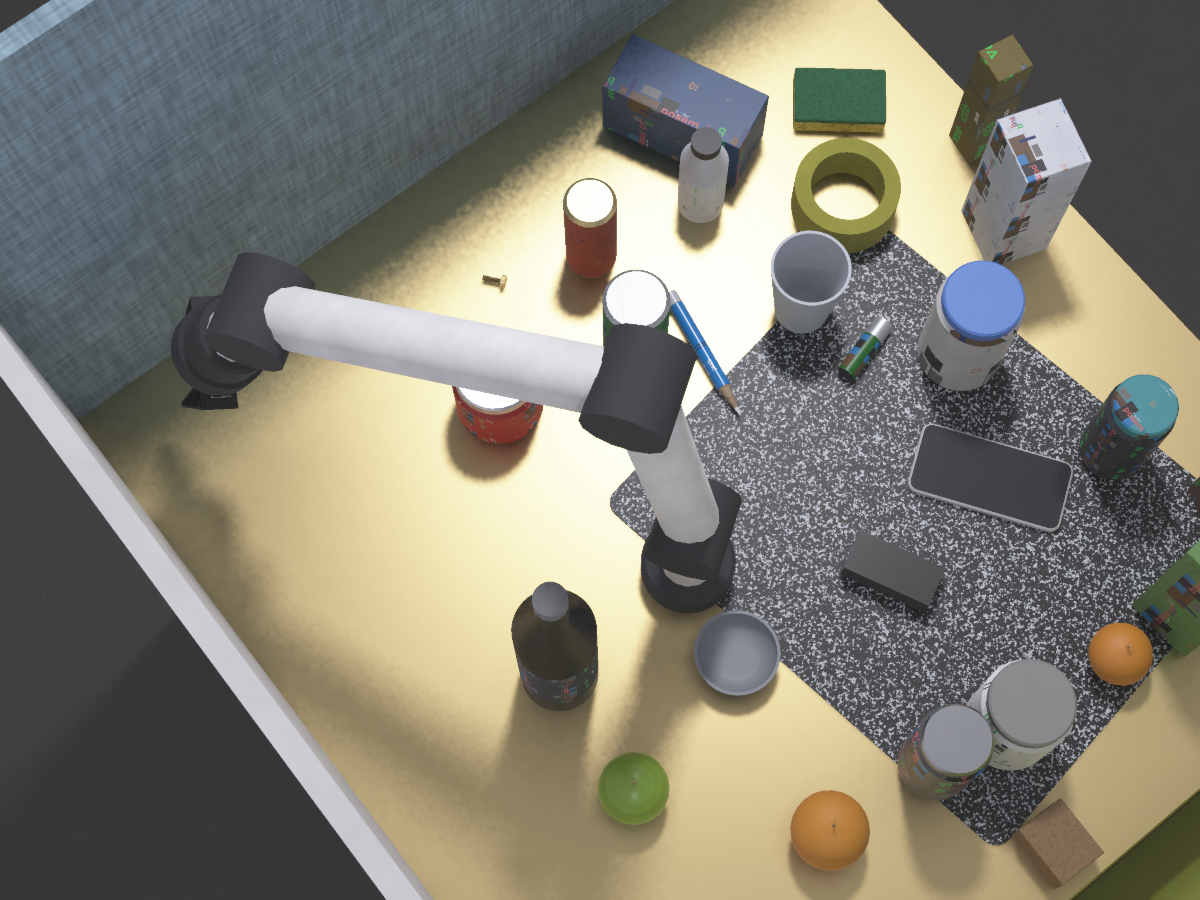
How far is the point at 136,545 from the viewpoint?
57.84 inches

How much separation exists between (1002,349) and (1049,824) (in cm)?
45.2

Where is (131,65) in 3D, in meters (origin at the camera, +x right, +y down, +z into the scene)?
(-0.372, -0.306, 1.567)

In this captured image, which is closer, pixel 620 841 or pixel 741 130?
pixel 620 841

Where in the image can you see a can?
(590,227)

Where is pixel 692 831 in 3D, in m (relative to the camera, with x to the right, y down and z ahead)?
(0.088, 0.362, 1.870)

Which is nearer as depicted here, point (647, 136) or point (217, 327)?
point (217, 327)

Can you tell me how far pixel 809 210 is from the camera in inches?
79.29

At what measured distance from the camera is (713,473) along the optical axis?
1.978 meters

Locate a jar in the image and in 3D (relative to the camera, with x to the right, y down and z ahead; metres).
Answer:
(946, 751), at (0.307, 0.267, 1.747)

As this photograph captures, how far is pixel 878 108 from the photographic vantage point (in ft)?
6.813

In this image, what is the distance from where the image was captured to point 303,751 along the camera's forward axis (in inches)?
55.93

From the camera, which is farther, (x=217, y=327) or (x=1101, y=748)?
(x=1101, y=748)

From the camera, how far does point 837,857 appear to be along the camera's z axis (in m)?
1.805

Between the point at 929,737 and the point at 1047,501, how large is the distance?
1.076ft

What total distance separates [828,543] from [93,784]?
1.181 m

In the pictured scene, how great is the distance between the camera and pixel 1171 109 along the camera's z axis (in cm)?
292.9

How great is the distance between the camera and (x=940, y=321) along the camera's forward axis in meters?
1.888

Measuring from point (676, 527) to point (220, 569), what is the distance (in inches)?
19.69
